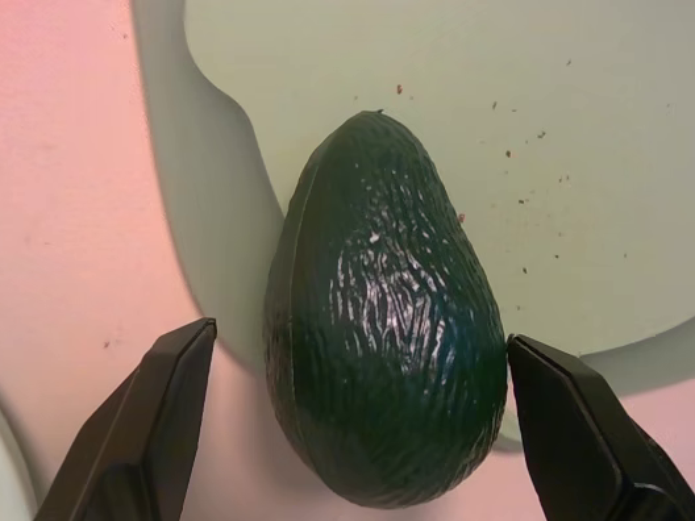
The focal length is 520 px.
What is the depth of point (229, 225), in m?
0.153
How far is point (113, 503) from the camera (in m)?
0.080
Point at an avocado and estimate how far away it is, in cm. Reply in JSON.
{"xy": [385, 338], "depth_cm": 10.4}
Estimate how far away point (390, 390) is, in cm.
10.3
